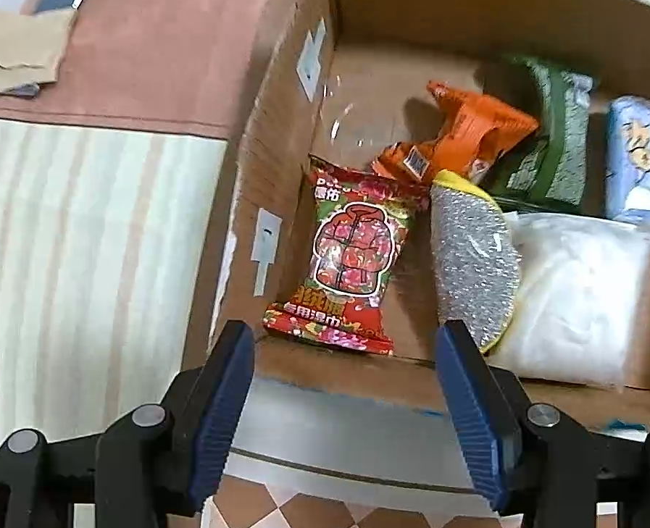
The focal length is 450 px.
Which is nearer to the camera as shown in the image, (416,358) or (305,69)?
(305,69)

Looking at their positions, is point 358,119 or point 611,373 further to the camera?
point 358,119

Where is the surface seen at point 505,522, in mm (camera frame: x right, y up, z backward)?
(134, -203, -280)

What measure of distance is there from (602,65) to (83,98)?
440 millimetres

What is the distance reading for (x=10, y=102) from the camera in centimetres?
35.2

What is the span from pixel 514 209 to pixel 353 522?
0.254m

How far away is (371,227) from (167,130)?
0.189 metres

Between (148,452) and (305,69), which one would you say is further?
(305,69)

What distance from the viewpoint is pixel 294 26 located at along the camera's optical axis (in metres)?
0.218

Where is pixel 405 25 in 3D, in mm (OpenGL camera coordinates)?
(58, 171, -284)

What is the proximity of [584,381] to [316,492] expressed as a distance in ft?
0.658

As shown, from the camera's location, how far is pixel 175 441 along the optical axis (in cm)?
7.7

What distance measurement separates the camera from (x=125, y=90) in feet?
1.115

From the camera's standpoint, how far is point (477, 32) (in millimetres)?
270

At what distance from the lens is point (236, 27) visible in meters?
0.335

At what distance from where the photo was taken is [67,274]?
330 mm

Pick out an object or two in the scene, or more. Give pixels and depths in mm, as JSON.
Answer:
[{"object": "green packet", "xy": [548, 149], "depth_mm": 249}, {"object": "orange packet", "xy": [474, 137], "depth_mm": 243}, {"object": "white bag", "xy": [578, 292], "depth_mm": 232}, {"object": "red snack packet", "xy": [351, 261], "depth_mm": 263}, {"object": "pale blue tissue pack", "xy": [647, 171], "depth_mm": 250}]

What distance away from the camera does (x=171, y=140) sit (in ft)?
1.084
